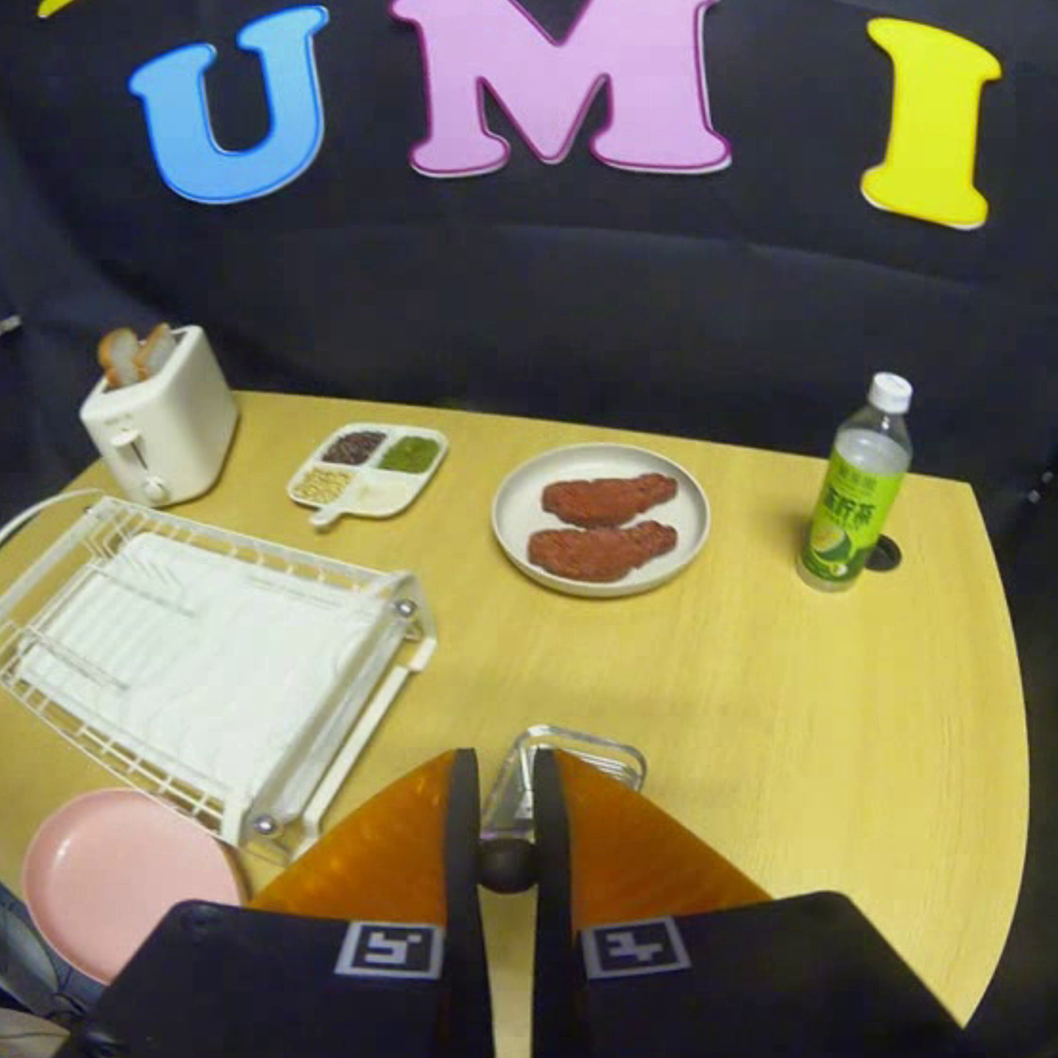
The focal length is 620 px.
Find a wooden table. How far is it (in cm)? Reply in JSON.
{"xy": [784, 717], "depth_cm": 40.5}
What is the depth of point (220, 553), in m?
0.583
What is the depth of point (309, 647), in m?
0.481
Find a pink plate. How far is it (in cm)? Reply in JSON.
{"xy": [105, 879], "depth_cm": 30.6}
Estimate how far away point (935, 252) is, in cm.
50.8
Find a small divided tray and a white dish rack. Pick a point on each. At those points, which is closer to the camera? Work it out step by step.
Small divided tray: at (368, 469), depth ~ 66.1 cm
White dish rack: at (193, 658), depth ~ 47.8 cm
Comparison: 47.8 < 66.1
Closer: white dish rack
